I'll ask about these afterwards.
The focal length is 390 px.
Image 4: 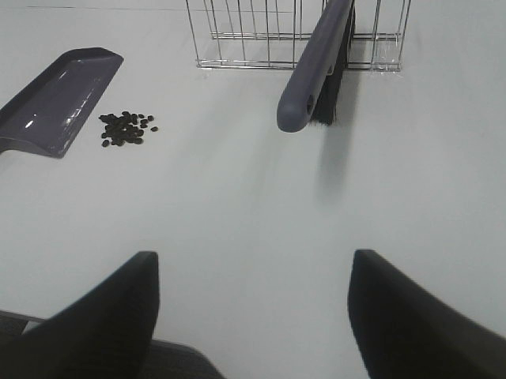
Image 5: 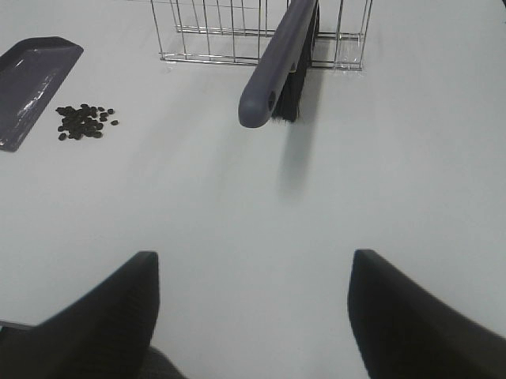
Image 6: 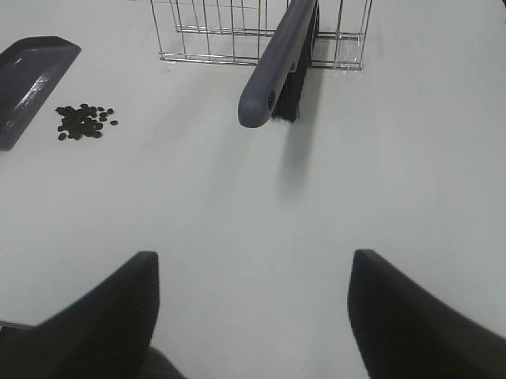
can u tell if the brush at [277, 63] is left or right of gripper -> right
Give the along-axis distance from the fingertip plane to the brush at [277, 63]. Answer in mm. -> 274
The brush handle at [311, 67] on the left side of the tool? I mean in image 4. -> Nope
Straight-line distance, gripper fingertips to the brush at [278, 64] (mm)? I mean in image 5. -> 279
